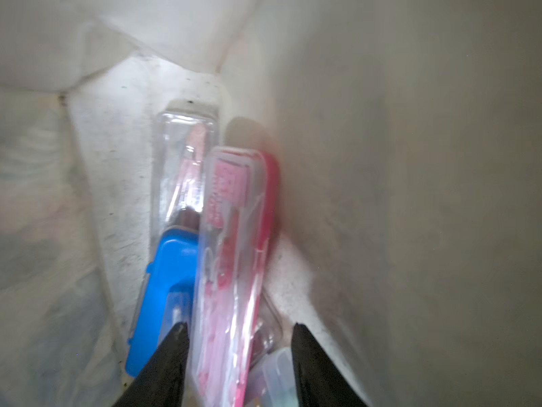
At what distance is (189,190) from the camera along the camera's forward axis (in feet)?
0.528

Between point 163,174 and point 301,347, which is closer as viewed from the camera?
point 301,347

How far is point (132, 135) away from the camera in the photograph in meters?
0.152

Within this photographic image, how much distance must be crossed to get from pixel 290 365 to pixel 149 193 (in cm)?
14.2

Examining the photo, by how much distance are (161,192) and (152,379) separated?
0.416 ft

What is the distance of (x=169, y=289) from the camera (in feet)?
0.506

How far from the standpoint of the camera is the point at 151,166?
16.1 centimetres

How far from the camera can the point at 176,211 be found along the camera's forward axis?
0.537ft

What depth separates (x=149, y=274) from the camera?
0.510 ft

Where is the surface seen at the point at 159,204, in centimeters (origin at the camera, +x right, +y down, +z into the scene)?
(-8.6, 0.0, 16.6)

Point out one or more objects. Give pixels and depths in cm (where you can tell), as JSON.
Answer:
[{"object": "blue case", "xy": [163, 299], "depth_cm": 15.6}, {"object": "pink compass case", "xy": [232, 247]}]

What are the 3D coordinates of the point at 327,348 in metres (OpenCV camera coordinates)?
(0.026, 0.064, 0.111)

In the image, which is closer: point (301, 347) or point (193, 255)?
point (301, 347)

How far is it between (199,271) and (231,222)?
0.120ft

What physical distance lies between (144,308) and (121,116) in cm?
12.8

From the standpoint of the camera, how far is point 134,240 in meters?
0.171

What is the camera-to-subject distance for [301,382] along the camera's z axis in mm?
84
